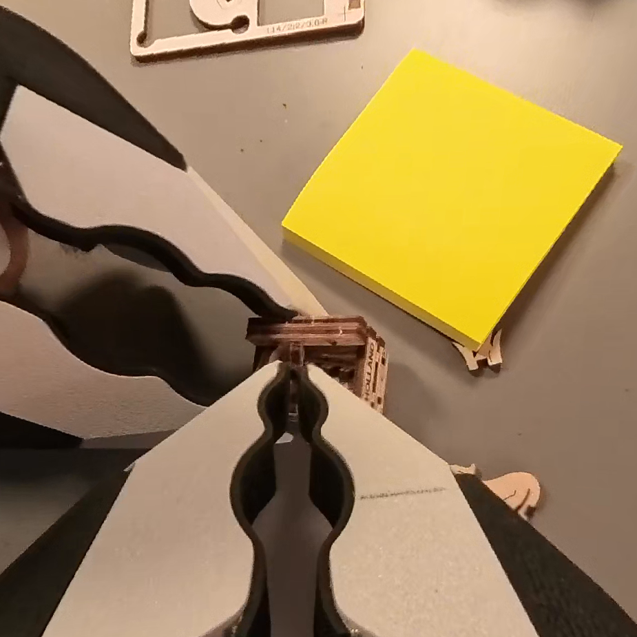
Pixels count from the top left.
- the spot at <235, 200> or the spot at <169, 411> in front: the spot at <169, 411>
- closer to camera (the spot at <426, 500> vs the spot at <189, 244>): the spot at <426, 500>
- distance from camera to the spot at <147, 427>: 141 millimetres
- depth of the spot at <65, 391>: 132 millimetres
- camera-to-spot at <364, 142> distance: 200 millimetres
